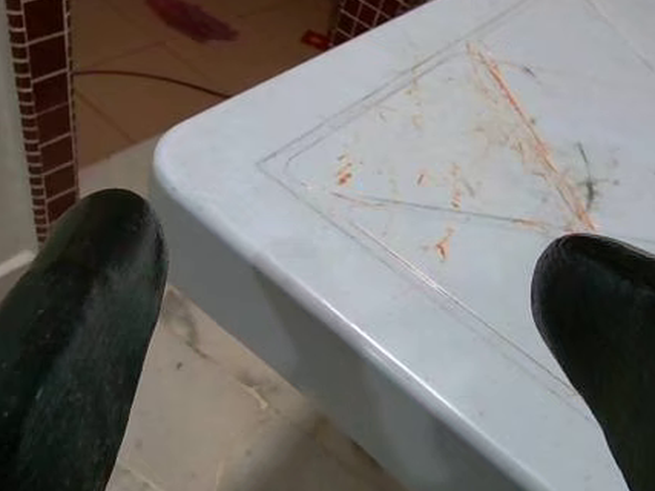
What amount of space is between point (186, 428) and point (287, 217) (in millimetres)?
752

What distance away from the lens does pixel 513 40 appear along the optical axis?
12.37 inches

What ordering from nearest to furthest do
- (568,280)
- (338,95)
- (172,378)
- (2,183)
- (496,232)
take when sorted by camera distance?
(568,280)
(496,232)
(338,95)
(2,183)
(172,378)

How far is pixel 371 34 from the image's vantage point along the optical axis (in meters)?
0.280

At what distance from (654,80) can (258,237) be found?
25.5 centimetres

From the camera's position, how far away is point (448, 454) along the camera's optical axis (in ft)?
0.560

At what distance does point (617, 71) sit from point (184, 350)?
2.503ft

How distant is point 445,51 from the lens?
0.945 ft

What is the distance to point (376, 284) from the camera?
0.186 meters

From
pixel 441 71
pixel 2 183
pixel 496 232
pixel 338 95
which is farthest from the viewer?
pixel 2 183

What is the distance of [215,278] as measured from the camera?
0.651ft

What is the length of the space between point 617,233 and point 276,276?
0.435ft

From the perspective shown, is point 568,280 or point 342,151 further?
point 342,151

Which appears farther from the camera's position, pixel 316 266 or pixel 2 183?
pixel 2 183

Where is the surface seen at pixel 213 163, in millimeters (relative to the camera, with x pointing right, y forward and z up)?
(-37, 201, 27)

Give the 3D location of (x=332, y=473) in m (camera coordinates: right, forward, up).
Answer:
(0.006, 0.889, -0.317)

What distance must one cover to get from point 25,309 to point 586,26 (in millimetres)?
363

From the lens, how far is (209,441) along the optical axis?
0.873 m

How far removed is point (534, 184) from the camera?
0.238m

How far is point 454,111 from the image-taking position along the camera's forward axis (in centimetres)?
25.7

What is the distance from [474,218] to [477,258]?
0.018m

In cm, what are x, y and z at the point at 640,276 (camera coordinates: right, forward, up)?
(4.1, 8.2, -0.4)

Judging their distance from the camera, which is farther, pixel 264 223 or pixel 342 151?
pixel 342 151
